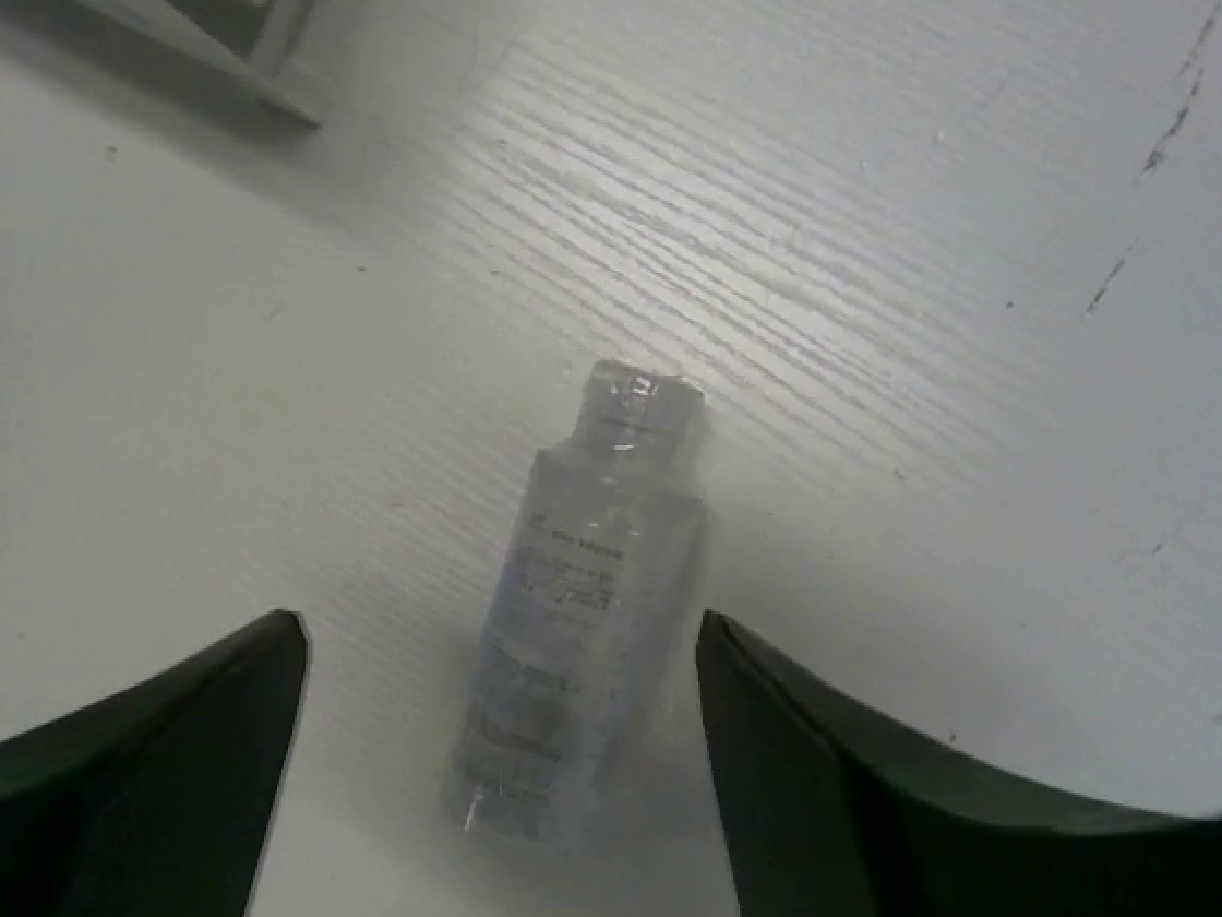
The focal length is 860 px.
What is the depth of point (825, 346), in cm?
21.2
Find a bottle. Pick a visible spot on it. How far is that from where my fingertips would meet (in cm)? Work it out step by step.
Where the fingertips would meet: at (501, 632), depth: about 14.9 cm
Bottle: at (583, 612), depth: about 19.2 cm
Ahead = object depth - fingertip depth = 19.2 - 14.9 = 4.3 cm
Right of the fingertips: about 1.7 cm
Down from the fingertips: about 0.0 cm
Straight-line distance = sqrt(ahead^2 + right^2 + down^2) = sqrt(4.3^2 + 1.7^2 + 0.0^2) = 4.6 cm
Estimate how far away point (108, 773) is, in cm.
8.3
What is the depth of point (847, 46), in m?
0.202
